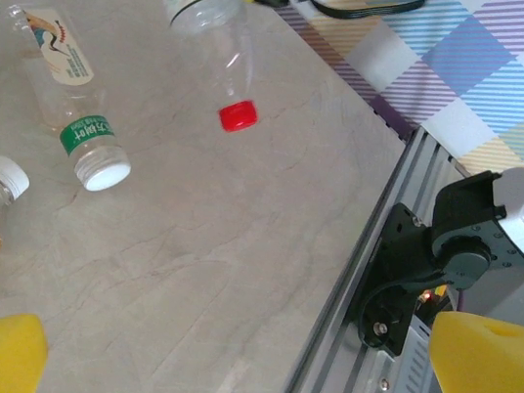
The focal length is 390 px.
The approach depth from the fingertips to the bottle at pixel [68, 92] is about 229 millimetres.
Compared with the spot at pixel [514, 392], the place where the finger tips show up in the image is higher.
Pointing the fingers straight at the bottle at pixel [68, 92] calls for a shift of 127 millimetres to the left and 10 millimetres up.
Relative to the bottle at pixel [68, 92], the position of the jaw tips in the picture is lower.
